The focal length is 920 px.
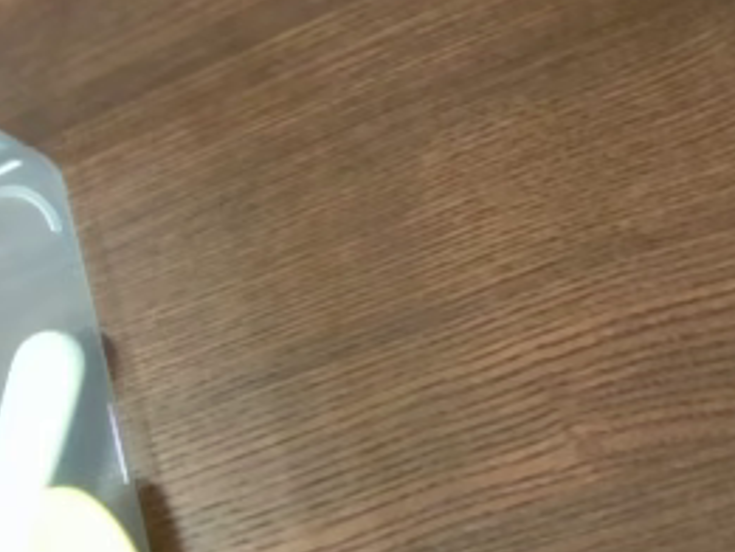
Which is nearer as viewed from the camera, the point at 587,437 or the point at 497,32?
the point at 587,437

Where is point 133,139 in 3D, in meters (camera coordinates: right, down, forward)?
(-0.071, -0.042, 0.282)

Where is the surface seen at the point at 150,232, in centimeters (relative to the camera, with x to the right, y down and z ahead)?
(-6.3, -1.3, 27.3)

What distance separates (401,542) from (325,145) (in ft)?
0.361

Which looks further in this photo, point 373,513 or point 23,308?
point 23,308

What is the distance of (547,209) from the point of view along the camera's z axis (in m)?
0.236

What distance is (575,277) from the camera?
0.753 feet

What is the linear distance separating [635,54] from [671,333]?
74 millimetres

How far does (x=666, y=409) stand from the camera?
21.6 centimetres

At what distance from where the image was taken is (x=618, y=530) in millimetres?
215

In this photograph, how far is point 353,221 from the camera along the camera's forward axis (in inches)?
9.96

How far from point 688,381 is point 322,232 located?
0.342 feet

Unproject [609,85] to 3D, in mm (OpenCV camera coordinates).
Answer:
(64, -50, 237)

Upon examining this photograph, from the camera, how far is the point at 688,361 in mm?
217

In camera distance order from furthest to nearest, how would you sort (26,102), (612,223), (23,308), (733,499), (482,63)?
(26,102) > (23,308) > (482,63) > (612,223) > (733,499)

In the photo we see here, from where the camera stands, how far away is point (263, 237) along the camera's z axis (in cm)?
26.1

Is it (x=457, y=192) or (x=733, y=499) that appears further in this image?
(x=457, y=192)

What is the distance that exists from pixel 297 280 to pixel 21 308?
0.286 feet

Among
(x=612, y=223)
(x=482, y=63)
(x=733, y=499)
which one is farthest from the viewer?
(x=482, y=63)

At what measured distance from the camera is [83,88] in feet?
0.959

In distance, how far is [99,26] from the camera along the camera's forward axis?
0.969ft

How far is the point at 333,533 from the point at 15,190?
0.477 feet

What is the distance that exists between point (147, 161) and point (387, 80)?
78mm
